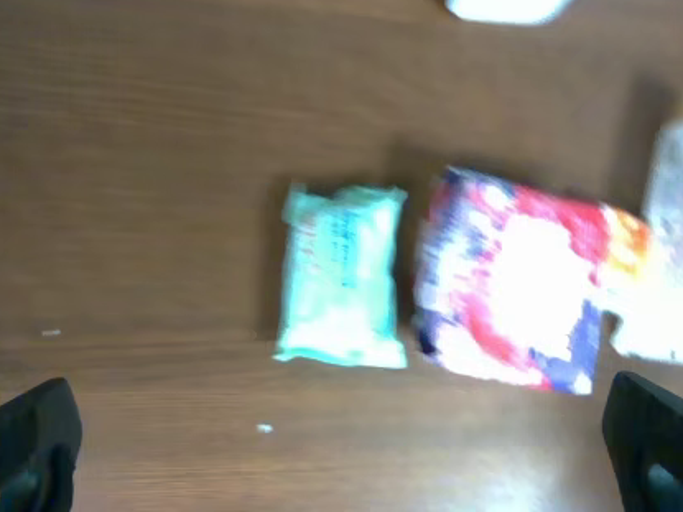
If this photo were printed and then turned round through a full circle, which side would the snack bag seen at (517,256) be on, right or left? Answer in JSON.
Answer: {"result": "right"}
If you pull the snack bag seen at (517,256) toward the centre of the photo, on which side of it are you, left or right? Answer in JSON.
Answer: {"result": "left"}
